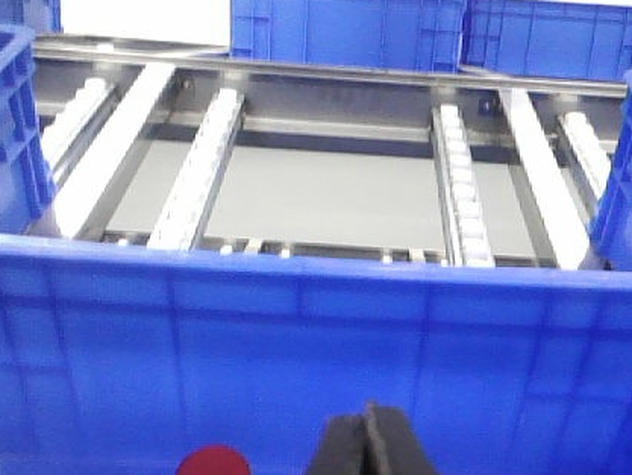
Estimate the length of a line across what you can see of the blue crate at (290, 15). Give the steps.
Physical span ≈ 41.2 cm
Edges: (231, 12), (459, 28)
Span in pixels = √((459 - 231)² + (28 - 12)²) = 229 px
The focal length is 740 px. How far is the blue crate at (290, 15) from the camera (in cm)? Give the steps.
Depth = focal length · physical span / span in pixels = 740 · 41.2 / 229 = 133.1 cm
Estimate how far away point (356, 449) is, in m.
0.098
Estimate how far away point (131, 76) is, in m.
1.017
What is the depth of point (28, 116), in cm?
65.9
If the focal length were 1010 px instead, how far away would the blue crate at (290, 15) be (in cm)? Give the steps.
Depth = focal length · physical span / span in pixels = 1010 · 41.2 / 229 = 181.7 cm
